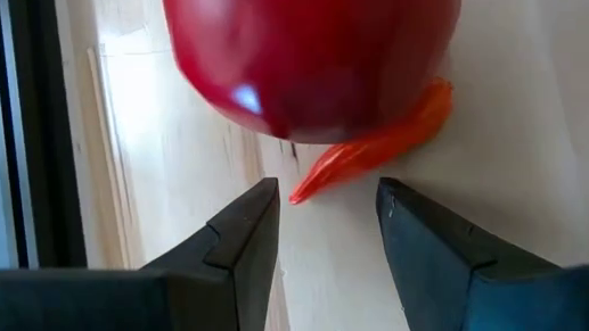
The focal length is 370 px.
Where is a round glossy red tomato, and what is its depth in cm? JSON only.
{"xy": [309, 22], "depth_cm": 6.0}
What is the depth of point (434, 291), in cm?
7.2
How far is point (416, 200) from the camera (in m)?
0.088
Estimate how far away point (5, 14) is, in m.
0.158
